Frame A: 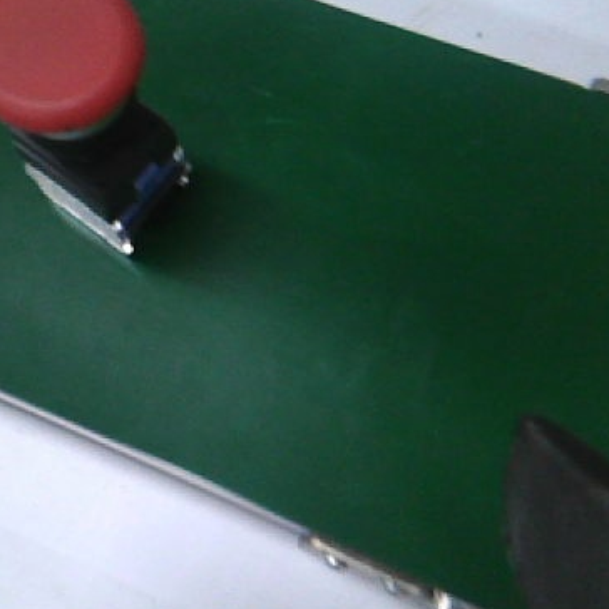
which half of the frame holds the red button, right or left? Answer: left
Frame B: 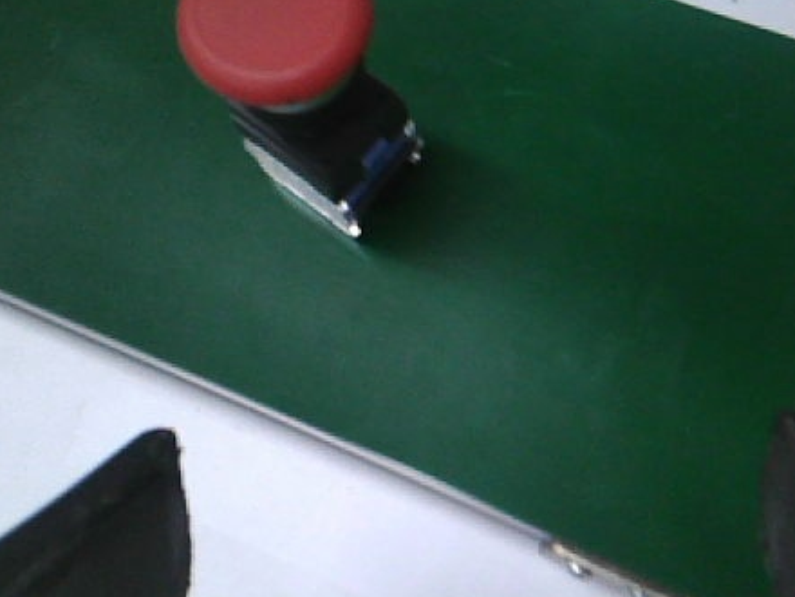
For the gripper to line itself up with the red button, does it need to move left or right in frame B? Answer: left
